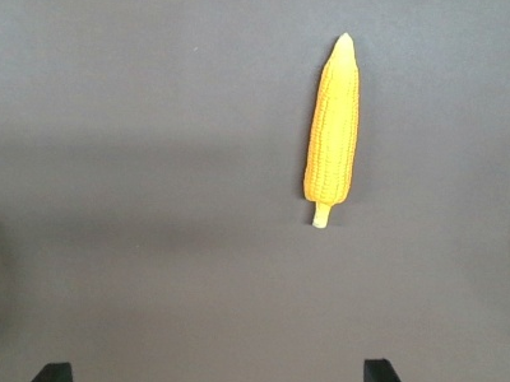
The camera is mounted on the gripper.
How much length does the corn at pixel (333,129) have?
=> 20.7 cm.
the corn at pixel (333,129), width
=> 5.1 cm.
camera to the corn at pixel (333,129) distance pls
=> 51.1 cm.
